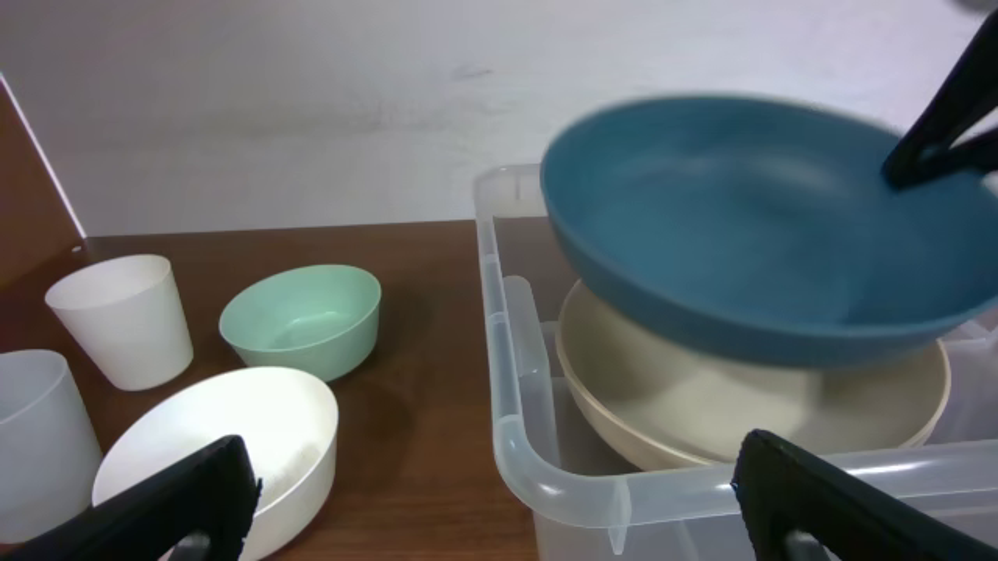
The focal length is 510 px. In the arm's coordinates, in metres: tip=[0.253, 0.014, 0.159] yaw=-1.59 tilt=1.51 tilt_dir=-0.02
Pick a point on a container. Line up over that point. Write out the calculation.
Container: at (569, 490)
Going straight down, the gripper lands: below the image
Offset right in the image ~ 0.018 m
Offset up in the image ~ 0.025 m
Image right, in the arm's axes = (cos(yaw), sin(yaw)) = (cos(-1.59), sin(-1.59)) = (-0.019, -1.000)
Image up, in the arm's axes = (-sin(yaw), cos(yaw)) = (1.000, -0.019)
Move = offset right * image right + offset up * image up = 0.018 * (-0.019, -1.000) + 0.025 * (1.000, -0.019) = (0.025, -0.018) m
New position = tip + move = (0.253, 0.014) + (0.025, -0.018) = (0.278, -0.004) m
Distance to move = sqrt(0.025**2 + (-0.018)**2) = 0.031 m
Lined up before moving (within 0.02 m)? 0.031 >= 0.02, so no
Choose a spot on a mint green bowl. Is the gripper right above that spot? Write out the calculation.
Mint green bowl: at (300, 321)
Going straight down, the gripper lands: below the image
Offset right in the image ~ -0.180 m
Offset up in the image ~ 0.293 m
Image right, in the arm's axes = (cos(yaw), sin(yaw)) = (cos(-1.59), sin(-1.59)) = (-0.019, -1.000)
Image up, in the arm's axes = (-sin(yaw), cos(yaw)) = (1.000, -0.019)
Move = offset right * image right + offset up * image up = -0.180 * (-0.019, -1.000) + 0.293 * (1.000, -0.019) = (0.296, 0.174) m
New position = tip + move = (0.253, 0.014) + (0.296, 0.174) = (0.549, 0.188) m
Distance to move = sqrt(0.296**2 + 0.174**2) = 0.343 m
Lined up (within 0.02 m)? 0.343 >= 0.02, so no
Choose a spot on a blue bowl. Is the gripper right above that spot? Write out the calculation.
Blue bowl: at (680, 186)
Going straight down, the gripper lands: below the image
Offset right in the image ~ 0.100 m
Offset up in the image ~ 0.206 m
Image right, in the arm's axes = (cos(yaw), sin(yaw)) = (cos(-1.59), sin(-1.59)) = (-0.019, -1.000)
Image up, in the arm's axes = (-sin(yaw), cos(yaw)) = (1.000, -0.019)
Move = offset right * image right + offset up * image up = 0.100 * (-0.019, -1.000) + 0.206 * (1.000, -0.019) = (0.204, -0.104) m
New position = tip + move = (0.253, 0.014) + (0.204, -0.104) = (0.457, -0.090) m
Distance to move = sqrt(0.204**2 + (-0.104)**2) = 0.229 m
Lined up (within 0.02 m)? 0.229 >= 0.02, so no
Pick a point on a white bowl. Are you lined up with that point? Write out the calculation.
White bowl: at (268, 404)
Going straight down, the gripper lands: below the image
Offset right in the image ~ -0.151 m
Offset up in the image ~ 0.170 m
Image right, in the arm's axes = (cos(yaw), sin(yaw)) = (cos(-1.59), sin(-1.59)) = (-0.019, -1.000)
Image up, in the arm's axes = (-sin(yaw), cos(yaw)) = (1.000, -0.019)
Move = offset right * image right + offset up * image up = -0.151 * (-0.019, -1.000) + 0.170 * (1.000, -0.019) = (0.173, 0.148) m
New position = tip + move = (0.253, 0.014) + (0.173, 0.148) = (0.426, 0.162) m
Distance to move = sqrt(0.173**2 + 0.148**2) = 0.228 m
Lined up (within 0.02 m)? 0.228 >= 0.02, so no
